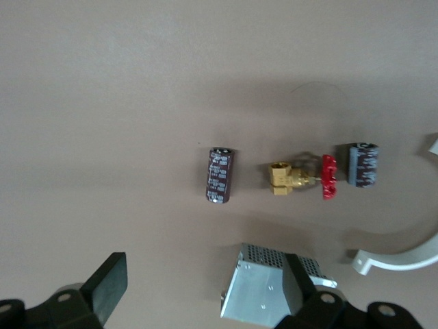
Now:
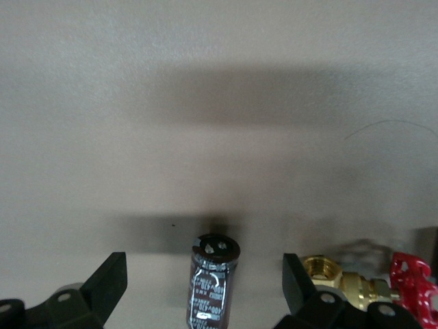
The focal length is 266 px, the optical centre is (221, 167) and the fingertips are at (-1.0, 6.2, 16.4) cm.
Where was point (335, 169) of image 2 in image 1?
[287, 110]
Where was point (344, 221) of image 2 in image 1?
[294, 140]
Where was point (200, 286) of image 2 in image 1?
[213, 171]
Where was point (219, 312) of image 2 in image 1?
[224, 186]
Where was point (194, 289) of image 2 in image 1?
[210, 173]
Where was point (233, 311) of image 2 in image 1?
[232, 194]
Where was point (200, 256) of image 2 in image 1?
[214, 153]
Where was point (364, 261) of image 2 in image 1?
[307, 165]
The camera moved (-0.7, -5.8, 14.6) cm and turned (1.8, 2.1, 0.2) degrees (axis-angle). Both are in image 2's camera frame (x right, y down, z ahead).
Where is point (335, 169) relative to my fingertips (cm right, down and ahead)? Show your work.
Same point in image 1: (287, 110)
Lens distortion: small
Corrected for the turn = (287, 110) rotated by (-1.8, -2.1, -0.2) degrees = (276, 119)
Disparity in x = 276 − 335 = -59 px
Pixels from centre = 276 − 221 = 55 px
Depth = (focal length × move right − pixels from centre × move ahead) ÷ disparity = (266 × (-0.7) − 55 × 14.6) ÷ (-59) = (-186.2 − 803) ÷ (-59) = -989.2 ÷ (-59) = 16.8 cm
Right of the camera = (x − centre x) × depth ÷ focal length = (335 − 221) × 16.8 ÷ 266 = 7.2 cm
Down from the camera = (y − centre y) × depth ÷ focal length = (169 − 167) × 16.8 ÷ 266 = 0.1 cm
Offset = (right, down, depth) − fingertips = (7.2, 0.1, 16.8) − (-1.0, 6.2, 16.4) = (8.2, -6.1, 0.4) cm
Between the fingers? no
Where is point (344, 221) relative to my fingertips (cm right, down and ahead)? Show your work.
Same point in image 1: (294, 140)
Lens distortion: small
Corrected for the turn = (294, 140) rotated by (-1.8, -2.1, -0.2) degrees = (283, 148)
Disparity in y = 148 − 221 = -73 px
Pixels from centre = 148 − 167 = -19 px
Depth = (focal length × move down − pixels from centre × move ahead) ÷ disparity = (266 × (-5.8) − (-19) × 14.6) ÷ (-73) = (-1542.8 − (-277.4)) ÷ (-73) = -1265.4 ÷ (-73) = 17.3 cm
Right of the camera = (x − centre x) × depth ÷ focal length = (344 − 221) × 17.3 ÷ 266 = 8.0 cm
Down from the camera = (y − centre y) × depth ÷ focal length = (221 − 167) × 17.3 ÷ 266 = 3.5 cm
Offset = (right, down, depth) − fingertips = (8.0, 3.5, 17.3) − (-1.0, 6.2, 16.4) = (9.0, -2.7, 0.9) cm
Between the fingers? no
